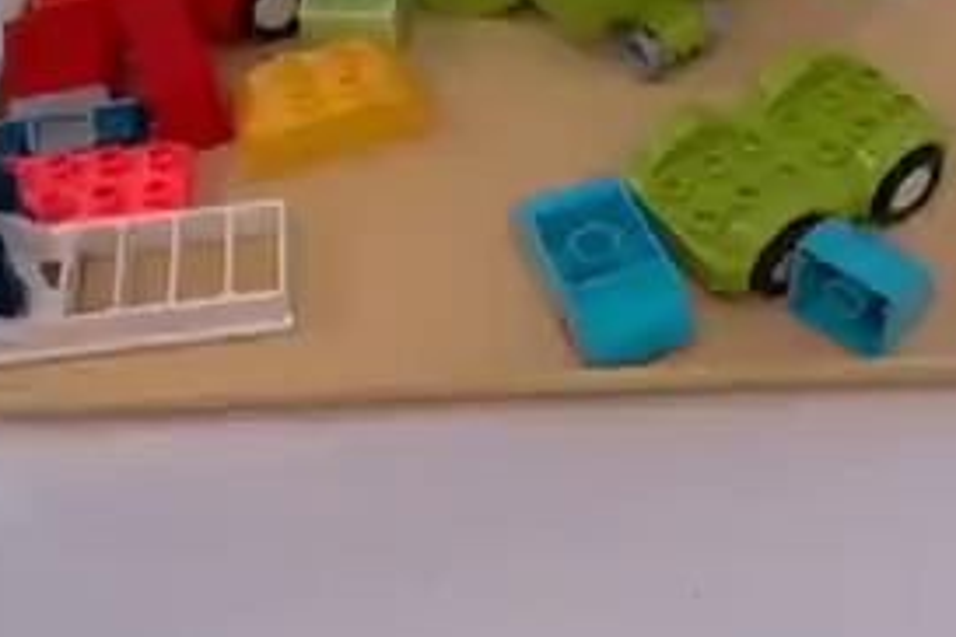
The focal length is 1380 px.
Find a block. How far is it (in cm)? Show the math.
Position in the image: (600, 274)
Endpoints: (561, 187), (653, 360)
Size in pixels = sqrt((653 - 561)**2 + (360 - 187)**2) = 196 px
Actual size ~ 5.9 cm
Distance = focal length * actual size / size in pixels = 1380 * 5.9 / 196 = 41.5 cm
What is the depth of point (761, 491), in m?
0.368
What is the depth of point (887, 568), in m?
0.352
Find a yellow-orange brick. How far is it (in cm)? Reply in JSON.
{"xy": [337, 106], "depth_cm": 43.7}
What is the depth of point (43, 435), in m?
0.385
